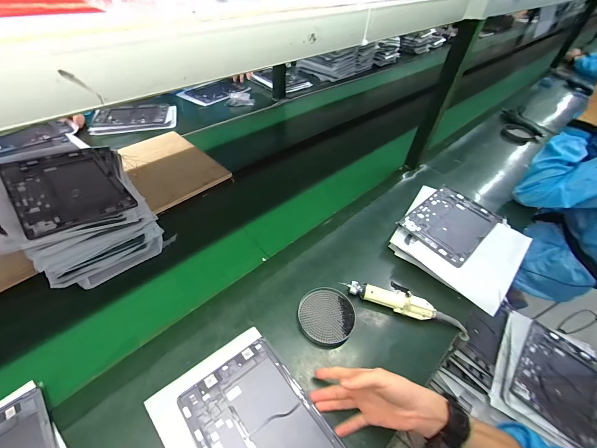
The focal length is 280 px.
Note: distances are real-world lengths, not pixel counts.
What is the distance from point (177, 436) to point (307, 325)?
10.32 inches

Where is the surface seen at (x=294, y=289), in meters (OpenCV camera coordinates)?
(-0.009, 0.142, 0.597)

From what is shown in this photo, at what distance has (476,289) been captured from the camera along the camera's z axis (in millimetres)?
559

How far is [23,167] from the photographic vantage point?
55.8 centimetres

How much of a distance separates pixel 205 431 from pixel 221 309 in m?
0.192

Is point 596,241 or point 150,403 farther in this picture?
point 596,241

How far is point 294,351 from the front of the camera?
20.29 inches

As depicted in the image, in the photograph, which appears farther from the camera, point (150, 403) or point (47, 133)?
point (47, 133)

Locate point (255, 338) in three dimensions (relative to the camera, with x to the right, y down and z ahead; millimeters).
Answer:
(-81, 214, 518)

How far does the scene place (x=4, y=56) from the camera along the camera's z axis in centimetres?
20.8

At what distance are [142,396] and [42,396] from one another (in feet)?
0.468

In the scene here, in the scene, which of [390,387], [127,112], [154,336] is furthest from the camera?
[127,112]

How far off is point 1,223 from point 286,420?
22.11 inches

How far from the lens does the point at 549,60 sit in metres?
1.520

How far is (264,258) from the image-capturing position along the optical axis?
0.653 meters

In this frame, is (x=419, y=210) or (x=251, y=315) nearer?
(x=251, y=315)

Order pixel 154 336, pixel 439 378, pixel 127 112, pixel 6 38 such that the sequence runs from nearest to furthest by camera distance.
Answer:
pixel 6 38, pixel 154 336, pixel 439 378, pixel 127 112

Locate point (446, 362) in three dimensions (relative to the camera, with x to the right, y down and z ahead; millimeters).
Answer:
(370, 348, 698)

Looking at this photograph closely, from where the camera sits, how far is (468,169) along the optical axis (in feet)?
3.519

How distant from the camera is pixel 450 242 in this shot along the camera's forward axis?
66.4cm

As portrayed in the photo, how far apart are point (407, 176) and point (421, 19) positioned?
1.372 feet

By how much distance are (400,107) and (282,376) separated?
3.642 ft

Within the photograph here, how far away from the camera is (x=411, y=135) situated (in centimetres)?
84.2
